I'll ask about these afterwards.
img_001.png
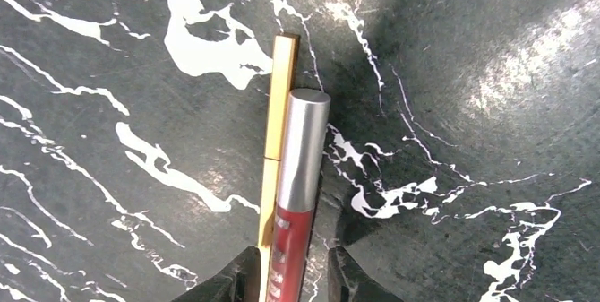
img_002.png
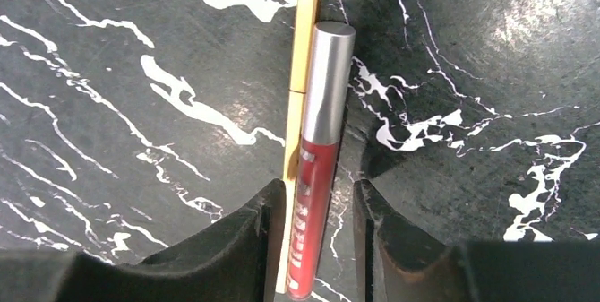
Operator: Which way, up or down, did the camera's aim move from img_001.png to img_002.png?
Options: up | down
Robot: down
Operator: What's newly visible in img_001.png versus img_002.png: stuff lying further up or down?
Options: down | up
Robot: up
